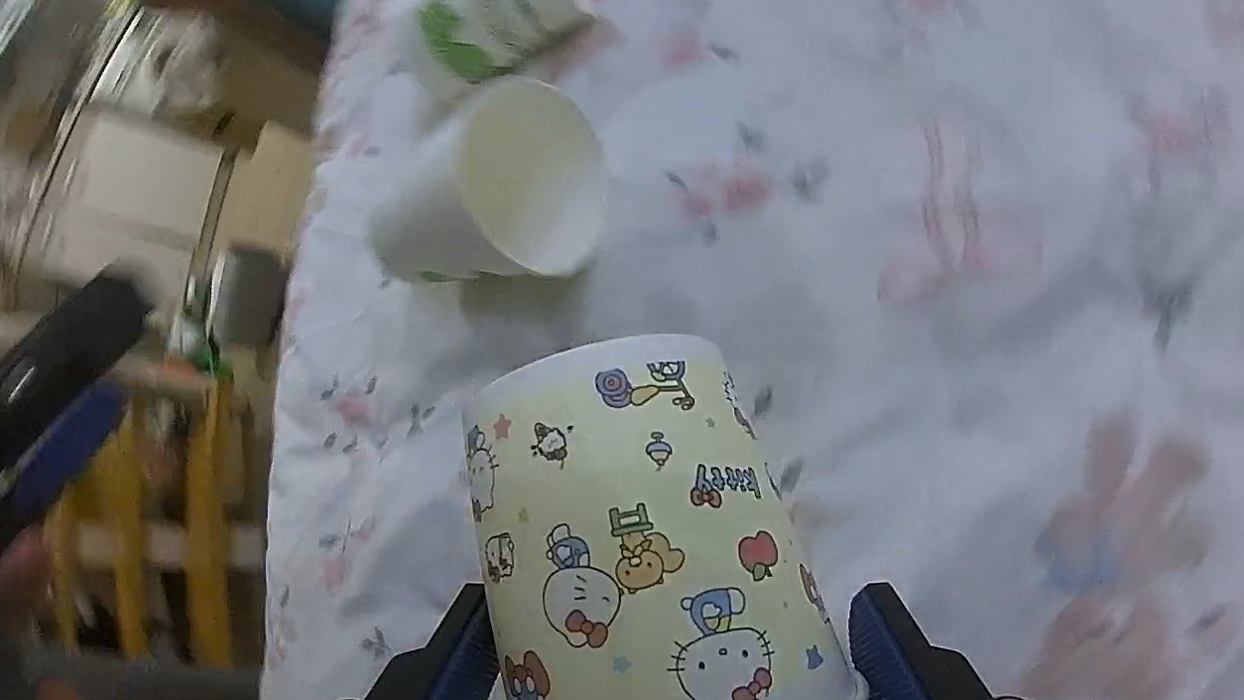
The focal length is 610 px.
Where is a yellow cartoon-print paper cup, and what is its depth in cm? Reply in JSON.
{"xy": [654, 591], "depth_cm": 8.4}
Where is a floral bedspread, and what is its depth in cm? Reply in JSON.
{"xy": [1051, 273], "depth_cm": 14.5}
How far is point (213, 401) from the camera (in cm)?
118.1
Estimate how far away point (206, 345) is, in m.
1.54
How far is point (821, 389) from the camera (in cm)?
17.5
